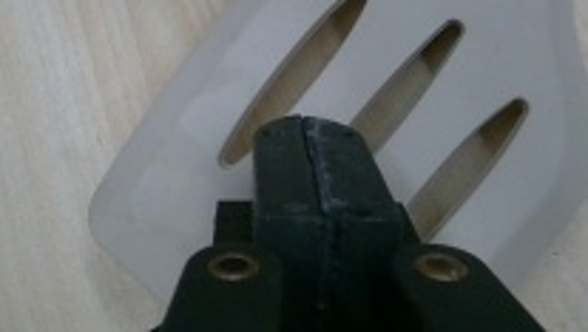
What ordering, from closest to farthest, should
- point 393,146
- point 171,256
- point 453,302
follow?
point 453,302, point 171,256, point 393,146

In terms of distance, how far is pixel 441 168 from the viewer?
0.440 ft

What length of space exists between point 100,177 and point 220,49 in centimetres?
4.1

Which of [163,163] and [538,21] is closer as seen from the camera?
[163,163]

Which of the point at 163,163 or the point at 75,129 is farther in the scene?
the point at 75,129

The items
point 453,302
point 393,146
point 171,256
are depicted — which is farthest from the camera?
point 393,146

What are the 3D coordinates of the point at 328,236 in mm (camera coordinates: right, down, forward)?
(4, 9, 77)

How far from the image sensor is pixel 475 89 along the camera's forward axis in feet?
0.446

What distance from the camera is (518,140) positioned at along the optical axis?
0.134 metres

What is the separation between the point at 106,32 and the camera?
0.469 feet

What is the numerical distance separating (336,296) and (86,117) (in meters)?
0.086

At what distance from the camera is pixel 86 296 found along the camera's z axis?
0.133 m

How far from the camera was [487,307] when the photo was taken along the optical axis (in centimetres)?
6.5

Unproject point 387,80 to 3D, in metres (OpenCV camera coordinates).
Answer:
(0.020, -0.018, 0.132)

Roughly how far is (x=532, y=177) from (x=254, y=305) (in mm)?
88

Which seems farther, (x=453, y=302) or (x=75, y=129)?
(x=75, y=129)

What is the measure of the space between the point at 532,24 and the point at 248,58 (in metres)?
0.065

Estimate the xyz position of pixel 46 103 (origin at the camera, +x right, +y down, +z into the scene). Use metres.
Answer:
(-0.058, -0.015, 0.141)

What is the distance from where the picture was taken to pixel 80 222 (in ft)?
0.447

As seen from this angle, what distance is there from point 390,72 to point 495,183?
3.2 centimetres

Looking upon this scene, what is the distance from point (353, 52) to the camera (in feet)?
0.399

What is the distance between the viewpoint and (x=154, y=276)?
0.348 feet

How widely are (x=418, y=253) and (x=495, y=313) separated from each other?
1.3 centimetres
